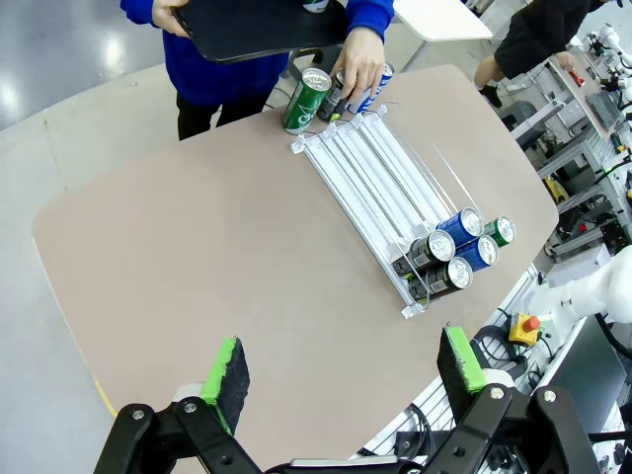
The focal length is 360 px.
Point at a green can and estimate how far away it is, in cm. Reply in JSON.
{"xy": [314, 84], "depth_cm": 55.1}
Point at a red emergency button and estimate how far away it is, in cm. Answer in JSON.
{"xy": [531, 325], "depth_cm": 79.3}
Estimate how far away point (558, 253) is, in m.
2.21
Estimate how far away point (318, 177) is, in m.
0.65
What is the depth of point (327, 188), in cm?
64.6
